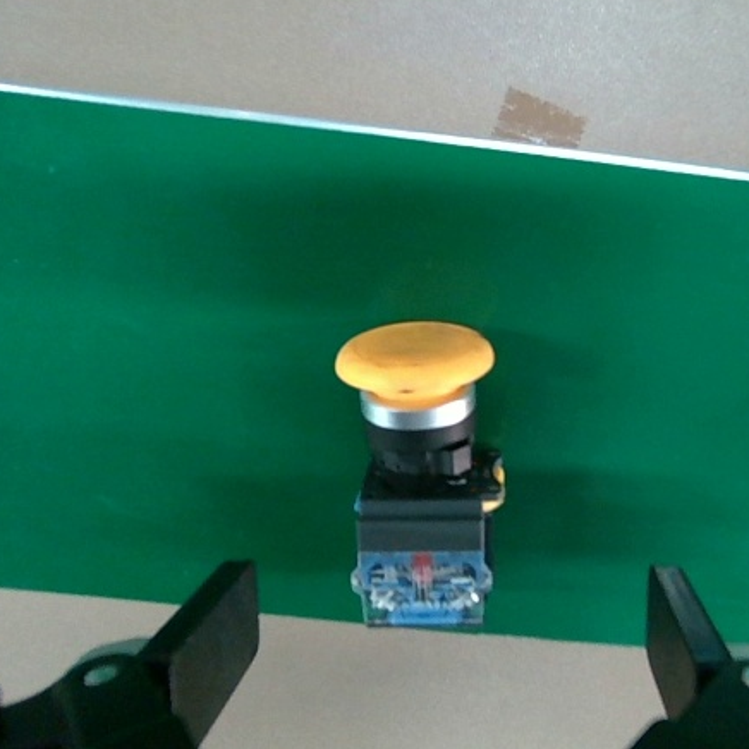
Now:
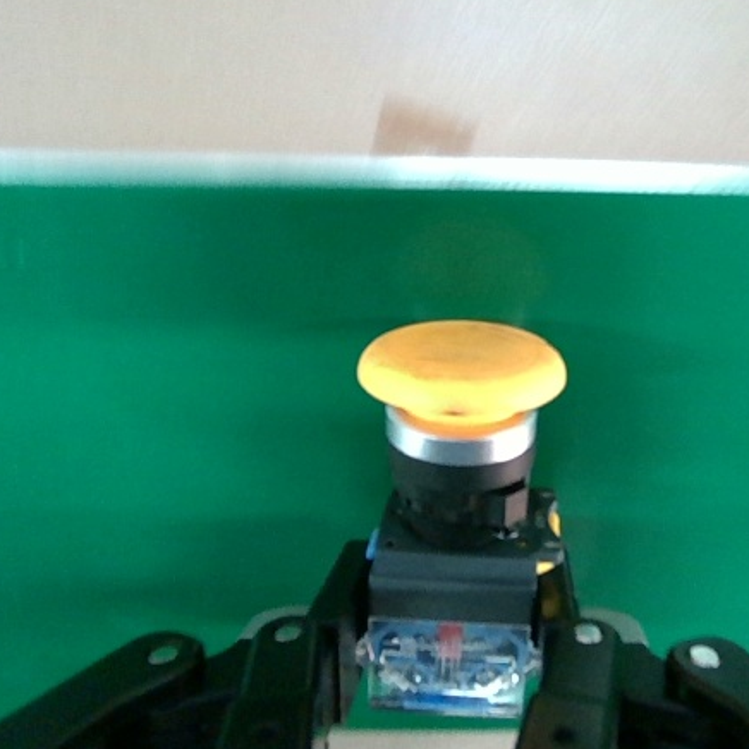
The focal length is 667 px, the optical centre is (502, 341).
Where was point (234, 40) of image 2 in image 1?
[381, 22]
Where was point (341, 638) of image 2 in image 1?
on the gripper
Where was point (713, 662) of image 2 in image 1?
on the gripper
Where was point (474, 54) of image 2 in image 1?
[595, 56]
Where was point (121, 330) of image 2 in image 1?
[297, 272]
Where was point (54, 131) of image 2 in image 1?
[207, 89]
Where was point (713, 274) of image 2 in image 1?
out of view
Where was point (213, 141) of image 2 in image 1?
[350, 112]
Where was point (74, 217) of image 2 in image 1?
[274, 170]
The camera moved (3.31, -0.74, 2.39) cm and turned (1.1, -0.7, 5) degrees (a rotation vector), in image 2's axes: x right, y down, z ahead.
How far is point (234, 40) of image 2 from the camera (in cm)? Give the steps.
Match in image 1: (381, 22)
Lens distortion: small
Corrected for the turn = (381, 22) rotated by (-1.1, 0.7, -5) degrees = (364, 50)
Disparity in x = 364 - 234 = 130 px
Pixels from centre = 364 - 502 = -138 px
Depth = (focal length * move right - pixels from centre * move ahead) / disparity = (667 * 3.31 - (-138) * 2.39) / 130 = (2207.77 - (-329.82)) / 130 = 2537.59 / 130 = 19.5 cm
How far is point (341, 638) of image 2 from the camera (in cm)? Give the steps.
Match in image 1: it moves with the camera, so can't triangulate
Depth: about 12.4 cm
